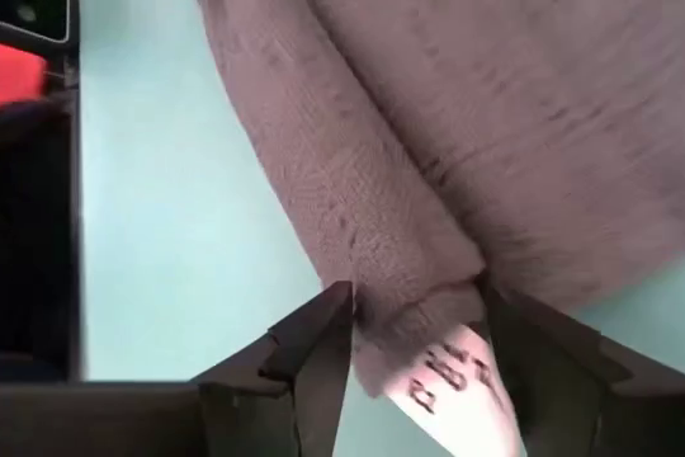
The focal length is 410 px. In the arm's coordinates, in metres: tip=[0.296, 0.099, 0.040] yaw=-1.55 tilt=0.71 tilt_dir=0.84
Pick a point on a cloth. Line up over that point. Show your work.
Cloth: at (582, 119)
Spot straight below the gripper: (422, 299)
Gap right in the picture ≈ 0.038 m
Gap up in the picture ≈ 0.052 m
Picture right, in the arm's axes = (cos(yaw), sin(yaw)) = (cos(-1.55), sin(-1.55)) = (0.021, -1.000)
Picture up, in the arm's axes = (-sin(yaw), cos(yaw)) = (1.000, 0.021)
Move = gap right × picture right + gap up × picture up = 0.038 × (0.021, -1.000) + 0.052 × (1.000, 0.021) = (0.053, -0.037) m
Target = tip + move = (0.296, 0.099) + (0.053, -0.037) = (0.349, 0.062) m
Length of the move = √(0.053² + (-0.037)²) = 0.065 m
Lined up already (within 0.02 m)? 0.065 ≥ 0.02, so no
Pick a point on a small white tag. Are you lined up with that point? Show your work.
Small white tag: at (449, 394)
Spot straight below the gripper: (422, 299)
Gap right in the picture ≈ 0.004 m
Gap up in the picture ≈ -0.025 m
Picture right, in the arm's axes = (cos(yaw), sin(yaw)) = (cos(-1.55), sin(-1.55)) = (0.021, -1.000)
Picture up, in the arm's axes = (-sin(yaw), cos(yaw)) = (1.000, 0.021)
Move = gap right × picture right + gap up × picture up = 0.004 × (0.021, -1.000) + (-0.025) × (1.000, 0.021) = (-0.025, -0.005) m
Target = tip + move = (0.296, 0.099) + (-0.025, -0.005) = (0.271, 0.094) m
Length of the move = √((-0.025)² + (-0.005)²) = 0.025 m
Lined up (within 0.02 m)? 0.025 ≥ 0.02, so no
